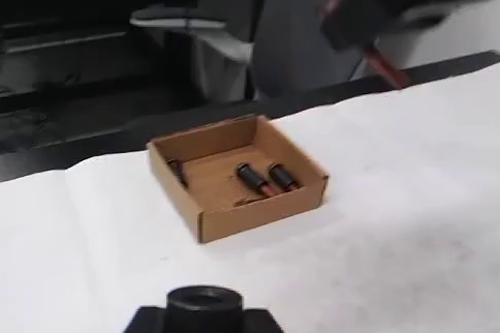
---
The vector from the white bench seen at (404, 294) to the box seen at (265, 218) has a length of 0.153 m.
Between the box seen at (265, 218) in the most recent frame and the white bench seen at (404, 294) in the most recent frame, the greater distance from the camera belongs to the box.
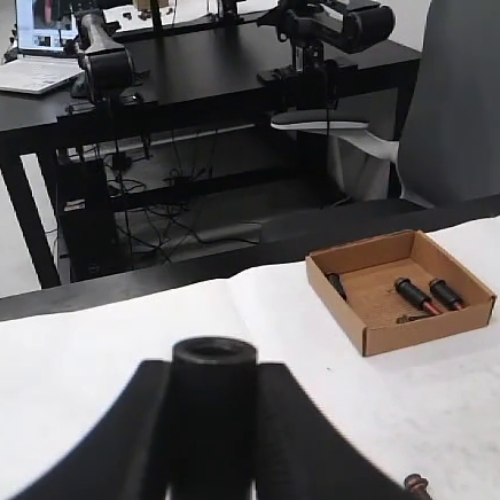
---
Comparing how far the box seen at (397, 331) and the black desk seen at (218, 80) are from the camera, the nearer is the box.
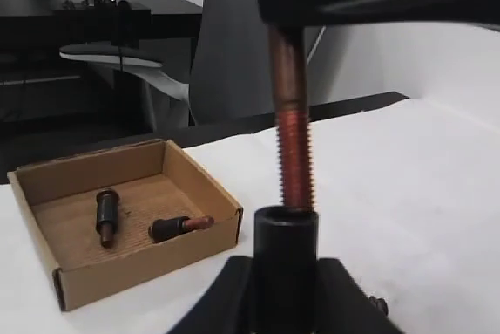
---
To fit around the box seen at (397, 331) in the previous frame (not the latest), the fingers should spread 0.167 m.
